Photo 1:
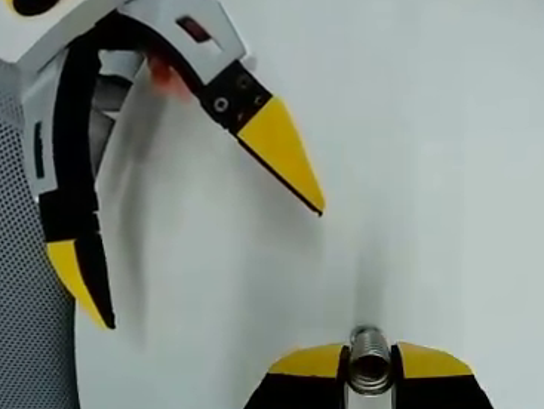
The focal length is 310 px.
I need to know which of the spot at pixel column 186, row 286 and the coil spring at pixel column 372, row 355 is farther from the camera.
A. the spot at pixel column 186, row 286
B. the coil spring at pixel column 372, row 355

A

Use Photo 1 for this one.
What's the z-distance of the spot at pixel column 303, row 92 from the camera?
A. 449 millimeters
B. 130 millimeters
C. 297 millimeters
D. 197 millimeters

D

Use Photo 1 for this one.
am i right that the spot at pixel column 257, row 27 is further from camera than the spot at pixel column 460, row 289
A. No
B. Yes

B

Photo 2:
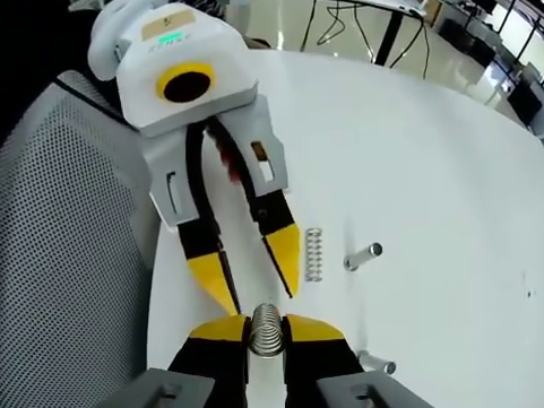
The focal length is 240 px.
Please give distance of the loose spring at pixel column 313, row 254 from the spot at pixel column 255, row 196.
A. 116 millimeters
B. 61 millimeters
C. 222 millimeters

A

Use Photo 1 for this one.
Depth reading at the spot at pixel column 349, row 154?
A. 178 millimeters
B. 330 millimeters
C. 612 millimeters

A

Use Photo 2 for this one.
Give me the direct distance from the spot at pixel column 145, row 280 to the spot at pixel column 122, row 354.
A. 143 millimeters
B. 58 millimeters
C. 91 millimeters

C

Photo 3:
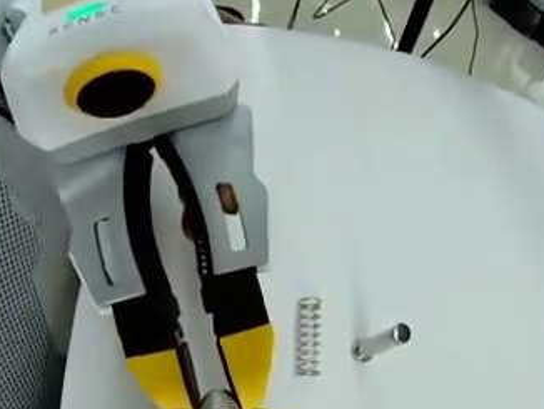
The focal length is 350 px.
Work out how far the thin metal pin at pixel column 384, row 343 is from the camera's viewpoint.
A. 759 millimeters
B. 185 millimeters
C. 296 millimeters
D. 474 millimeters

B

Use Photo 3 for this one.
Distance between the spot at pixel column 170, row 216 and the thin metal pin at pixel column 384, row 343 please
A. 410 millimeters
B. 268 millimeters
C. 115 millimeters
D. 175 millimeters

D

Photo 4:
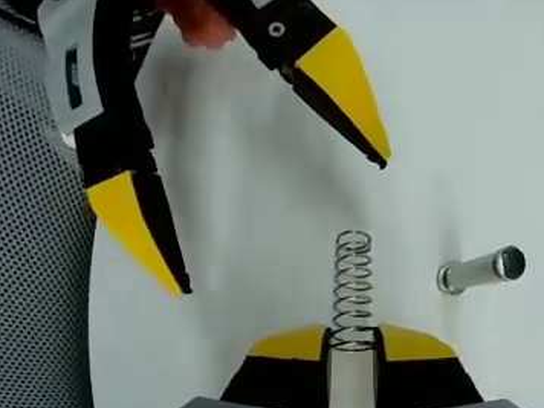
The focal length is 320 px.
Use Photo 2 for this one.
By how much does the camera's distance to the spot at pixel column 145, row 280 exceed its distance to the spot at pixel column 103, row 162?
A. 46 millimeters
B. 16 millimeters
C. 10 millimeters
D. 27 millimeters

A

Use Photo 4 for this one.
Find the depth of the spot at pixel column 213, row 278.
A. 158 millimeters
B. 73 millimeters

A

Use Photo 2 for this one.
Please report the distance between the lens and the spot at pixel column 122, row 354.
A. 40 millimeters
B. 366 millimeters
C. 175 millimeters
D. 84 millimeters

C

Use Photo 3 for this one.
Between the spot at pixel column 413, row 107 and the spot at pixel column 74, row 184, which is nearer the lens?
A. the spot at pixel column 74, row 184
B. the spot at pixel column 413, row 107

A

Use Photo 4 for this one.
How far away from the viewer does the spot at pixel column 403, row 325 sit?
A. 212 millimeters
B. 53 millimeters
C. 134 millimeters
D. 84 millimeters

C

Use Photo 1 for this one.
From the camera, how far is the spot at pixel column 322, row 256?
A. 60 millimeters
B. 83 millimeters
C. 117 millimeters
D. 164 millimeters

D

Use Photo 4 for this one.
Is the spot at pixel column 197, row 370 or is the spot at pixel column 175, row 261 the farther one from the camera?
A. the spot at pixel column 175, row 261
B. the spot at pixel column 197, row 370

B

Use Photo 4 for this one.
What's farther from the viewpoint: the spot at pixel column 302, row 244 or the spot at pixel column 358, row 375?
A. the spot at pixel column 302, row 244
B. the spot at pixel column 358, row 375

A

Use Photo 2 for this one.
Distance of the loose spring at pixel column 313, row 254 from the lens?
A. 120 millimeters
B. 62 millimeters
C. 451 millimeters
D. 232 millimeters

D

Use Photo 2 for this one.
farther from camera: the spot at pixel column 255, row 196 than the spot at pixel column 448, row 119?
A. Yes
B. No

B

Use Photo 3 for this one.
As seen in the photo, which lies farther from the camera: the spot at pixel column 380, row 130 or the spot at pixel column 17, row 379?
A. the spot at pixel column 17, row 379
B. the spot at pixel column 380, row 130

B

